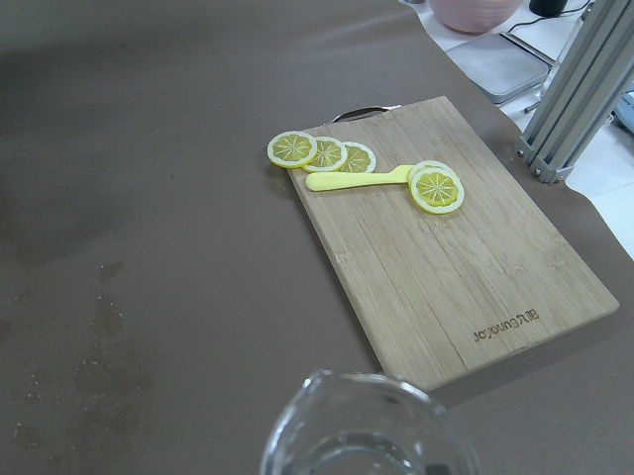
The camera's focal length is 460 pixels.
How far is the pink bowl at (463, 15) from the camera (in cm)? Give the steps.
Actual span ≈ 13.4 cm
Opposite edges: (436, 16), (509, 16)
Apparent span = 509 - 436 = 73 px
Depth = focal length · actual span / apparent span = 460 · 13.4 / 73 = 84.4 cm
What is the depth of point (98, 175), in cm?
52.5
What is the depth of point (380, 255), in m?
0.459
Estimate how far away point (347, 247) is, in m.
0.462
